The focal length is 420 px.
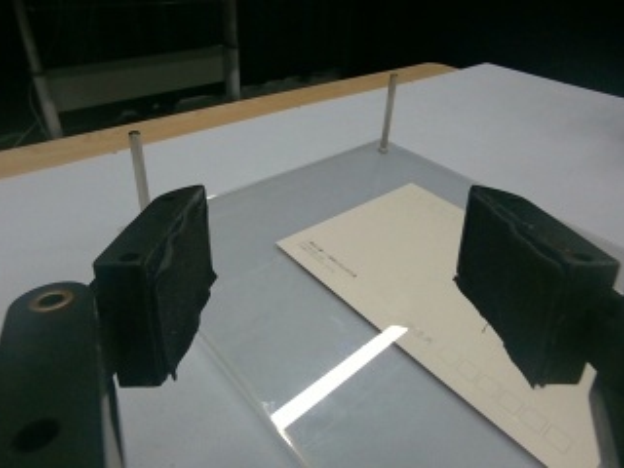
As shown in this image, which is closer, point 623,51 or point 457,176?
point 457,176

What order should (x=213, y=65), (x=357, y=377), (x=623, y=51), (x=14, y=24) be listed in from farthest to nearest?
(x=213, y=65) → (x=14, y=24) → (x=623, y=51) → (x=357, y=377)

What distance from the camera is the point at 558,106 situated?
537 mm

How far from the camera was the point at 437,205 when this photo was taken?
1.021 feet

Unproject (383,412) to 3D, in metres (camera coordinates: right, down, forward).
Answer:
(0.029, 0.073, 0.172)

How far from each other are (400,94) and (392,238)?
324mm

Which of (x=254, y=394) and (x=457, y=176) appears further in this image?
(x=457, y=176)

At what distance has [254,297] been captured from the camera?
0.22 metres

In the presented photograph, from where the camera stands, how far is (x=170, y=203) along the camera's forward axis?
0.309ft

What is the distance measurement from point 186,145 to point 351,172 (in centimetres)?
14.8

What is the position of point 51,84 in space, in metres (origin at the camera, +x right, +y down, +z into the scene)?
(-0.911, -0.522, 1.465)

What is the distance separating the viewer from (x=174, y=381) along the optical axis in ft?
0.58

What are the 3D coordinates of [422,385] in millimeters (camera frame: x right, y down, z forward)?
(48, 66, 185)

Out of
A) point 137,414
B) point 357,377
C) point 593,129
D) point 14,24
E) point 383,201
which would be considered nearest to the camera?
point 137,414

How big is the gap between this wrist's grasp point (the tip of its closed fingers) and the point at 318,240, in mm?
157

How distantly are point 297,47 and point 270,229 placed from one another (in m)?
2.62

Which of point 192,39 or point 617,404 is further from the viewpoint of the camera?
point 192,39

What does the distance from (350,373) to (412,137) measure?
0.962ft

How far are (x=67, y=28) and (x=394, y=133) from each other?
1790 mm

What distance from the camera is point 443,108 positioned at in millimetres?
503

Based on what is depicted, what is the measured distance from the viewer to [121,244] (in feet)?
0.25

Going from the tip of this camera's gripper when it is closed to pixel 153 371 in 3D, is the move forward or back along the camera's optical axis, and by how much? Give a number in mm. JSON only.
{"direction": "back", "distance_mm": 30}

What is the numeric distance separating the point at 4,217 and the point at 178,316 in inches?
9.79

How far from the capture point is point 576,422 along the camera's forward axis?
0.571ft

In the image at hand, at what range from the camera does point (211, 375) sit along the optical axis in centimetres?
18.1

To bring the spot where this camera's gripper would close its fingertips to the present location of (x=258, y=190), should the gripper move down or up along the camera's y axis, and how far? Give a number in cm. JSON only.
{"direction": "up", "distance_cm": 2.8}

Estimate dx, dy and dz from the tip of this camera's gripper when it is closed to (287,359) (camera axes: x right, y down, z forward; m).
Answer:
(-0.015, 0.061, 0.083)
